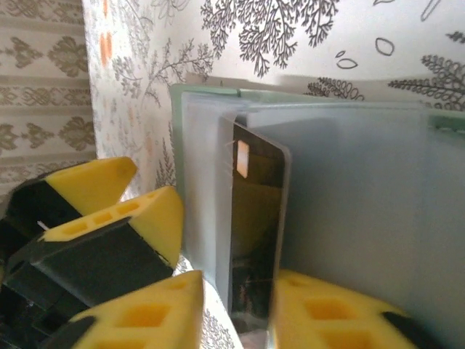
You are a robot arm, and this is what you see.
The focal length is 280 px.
From the lens, the grey-green card holder at (207, 92) is about 134mm away.
In image space, the end effector points at the grey-green card holder at (207, 92) after moving up.
In the plane at right angles to the fingers, the tool must move to align with the black credit card at (253, 219) by 5mm right and 17mm up.
